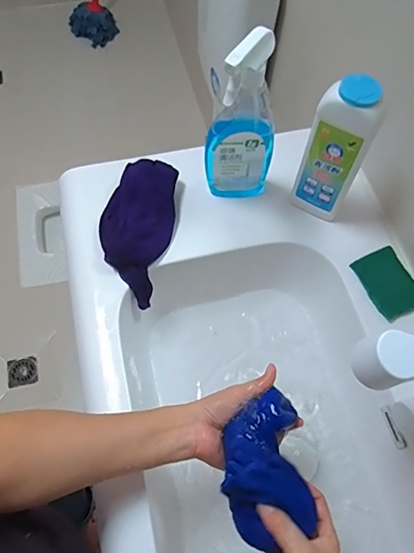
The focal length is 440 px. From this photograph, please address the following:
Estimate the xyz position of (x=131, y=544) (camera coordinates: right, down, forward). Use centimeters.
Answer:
(-8.3, 29.4, 48.4)

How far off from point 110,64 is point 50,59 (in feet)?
0.890

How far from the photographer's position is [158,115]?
7.041 feet

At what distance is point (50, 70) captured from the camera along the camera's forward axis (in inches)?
80.74

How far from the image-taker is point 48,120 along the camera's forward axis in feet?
6.898

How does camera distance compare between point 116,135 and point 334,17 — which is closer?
point 334,17

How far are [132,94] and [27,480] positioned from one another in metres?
2.057

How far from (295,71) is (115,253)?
614 mm

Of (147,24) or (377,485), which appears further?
(147,24)

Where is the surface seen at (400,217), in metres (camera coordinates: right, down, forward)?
(0.362, -0.111, 0.827)

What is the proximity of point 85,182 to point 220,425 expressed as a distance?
42.9 cm

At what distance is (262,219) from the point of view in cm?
68.2

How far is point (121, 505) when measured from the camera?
500 mm

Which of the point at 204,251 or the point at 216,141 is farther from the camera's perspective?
the point at 204,251

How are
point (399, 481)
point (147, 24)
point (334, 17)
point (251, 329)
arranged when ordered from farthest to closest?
point (147, 24) > point (334, 17) > point (251, 329) > point (399, 481)

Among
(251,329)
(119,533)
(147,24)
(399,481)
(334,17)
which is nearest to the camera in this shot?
(119,533)

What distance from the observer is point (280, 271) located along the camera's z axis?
735 mm

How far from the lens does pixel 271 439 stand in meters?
0.475

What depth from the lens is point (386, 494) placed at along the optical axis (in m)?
0.591

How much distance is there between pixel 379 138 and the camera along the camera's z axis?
86.9cm

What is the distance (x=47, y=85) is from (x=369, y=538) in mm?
2153

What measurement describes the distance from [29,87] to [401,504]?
2.165 m

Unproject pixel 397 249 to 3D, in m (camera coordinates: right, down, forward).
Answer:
(0.280, -0.040, 0.649)
